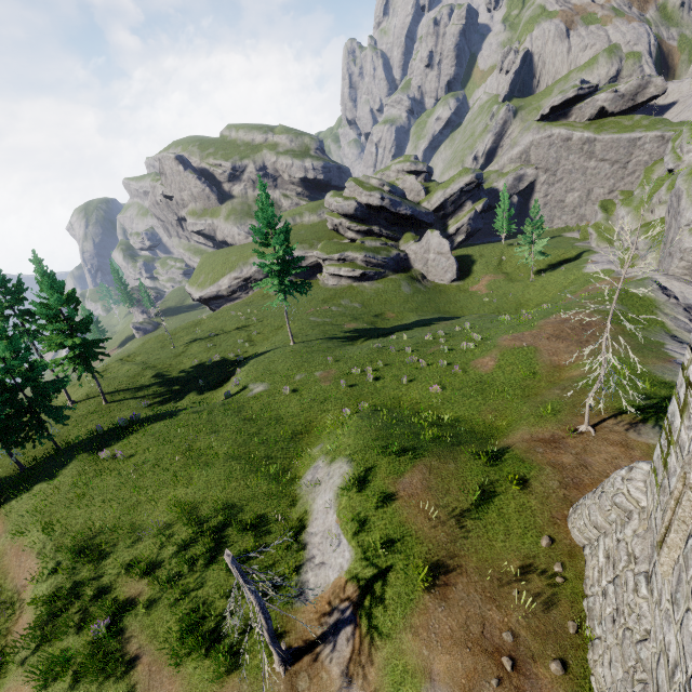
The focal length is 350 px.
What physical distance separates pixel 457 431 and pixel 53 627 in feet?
59.1

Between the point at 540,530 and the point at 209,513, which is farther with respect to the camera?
the point at 209,513

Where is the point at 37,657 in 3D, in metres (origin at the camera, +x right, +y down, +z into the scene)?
(-10.76, 10.87, 12.05)

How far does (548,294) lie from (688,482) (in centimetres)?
4544

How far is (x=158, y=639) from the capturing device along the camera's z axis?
1141cm

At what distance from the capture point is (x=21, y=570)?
51.3 feet

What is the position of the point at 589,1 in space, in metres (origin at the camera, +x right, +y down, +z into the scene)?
(53.86, -76.08, 76.44)

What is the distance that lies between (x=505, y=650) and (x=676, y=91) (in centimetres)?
9740

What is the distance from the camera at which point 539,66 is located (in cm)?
7881

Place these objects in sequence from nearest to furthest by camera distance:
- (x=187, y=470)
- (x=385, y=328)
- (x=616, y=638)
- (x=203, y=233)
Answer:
(x=616, y=638) < (x=187, y=470) < (x=385, y=328) < (x=203, y=233)

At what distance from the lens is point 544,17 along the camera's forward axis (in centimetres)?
7788

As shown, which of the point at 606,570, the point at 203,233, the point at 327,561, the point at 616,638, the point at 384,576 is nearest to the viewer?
the point at 616,638

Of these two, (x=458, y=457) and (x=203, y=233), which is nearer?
(x=458, y=457)

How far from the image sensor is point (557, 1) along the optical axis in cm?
7919

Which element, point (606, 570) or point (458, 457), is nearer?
point (606, 570)

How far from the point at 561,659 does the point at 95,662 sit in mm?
13871

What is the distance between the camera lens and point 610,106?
60.0m

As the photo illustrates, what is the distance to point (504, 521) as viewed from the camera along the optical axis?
11281 millimetres

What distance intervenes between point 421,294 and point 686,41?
8309 cm

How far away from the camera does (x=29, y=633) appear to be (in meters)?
12.5

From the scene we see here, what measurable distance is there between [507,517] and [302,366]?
65.0ft

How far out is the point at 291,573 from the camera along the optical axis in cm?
1229

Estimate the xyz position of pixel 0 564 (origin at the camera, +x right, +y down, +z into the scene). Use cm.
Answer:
(-1607, 1018, 1609)
